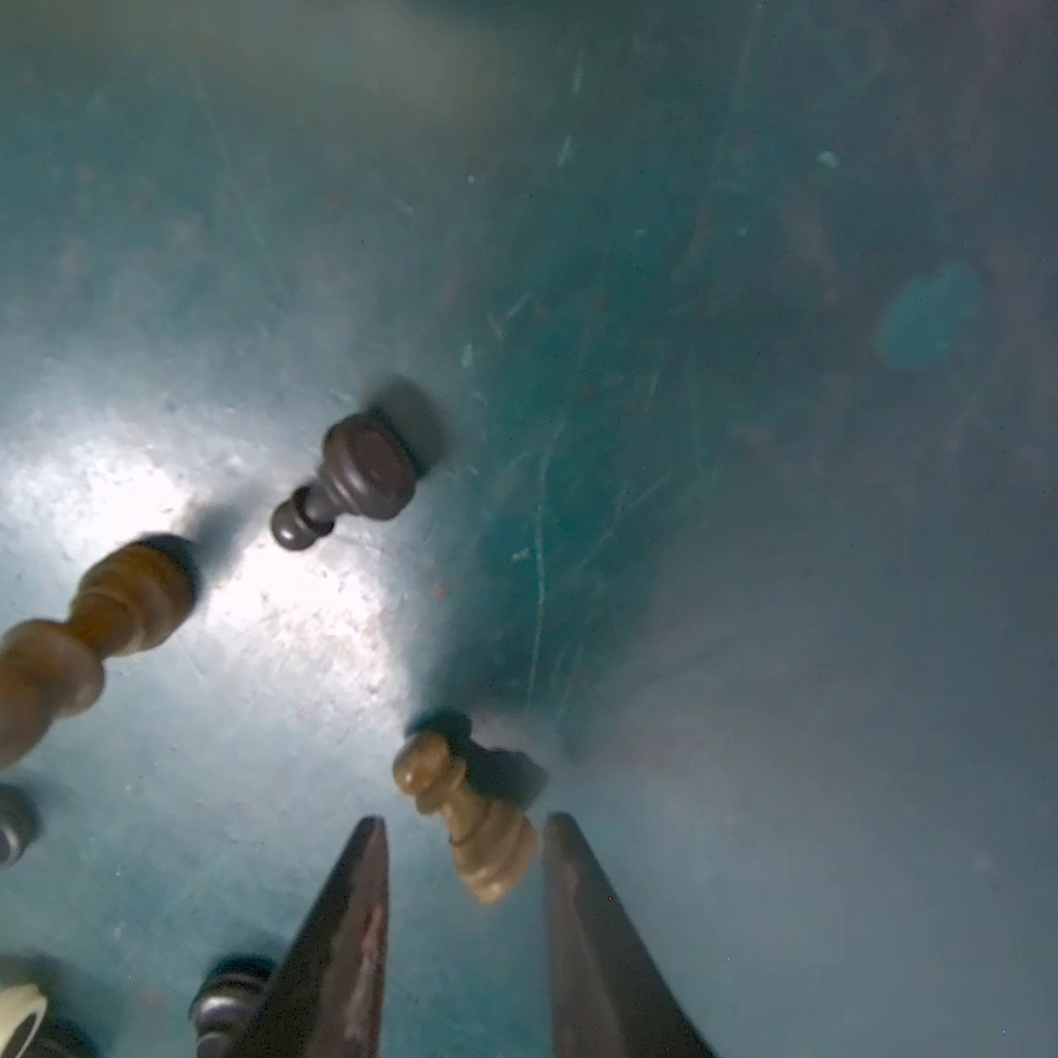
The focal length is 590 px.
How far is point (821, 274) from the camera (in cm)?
8.7
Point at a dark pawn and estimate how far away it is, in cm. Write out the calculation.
Pixel: (350, 475)
Edge pixels: (271, 534), (406, 442)
Span in pixels = sqrt((406 - 271)^2 + (534 - 442)^2) = 163 px
True span: about 2.6 cm
Depth = focal length * true span / span in pixels = 590 * 2.6 / 163 = 9.4 cm
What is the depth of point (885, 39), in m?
0.079
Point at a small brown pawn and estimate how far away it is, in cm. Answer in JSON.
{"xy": [426, 771], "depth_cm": 10.8}
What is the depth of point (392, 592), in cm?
10.7
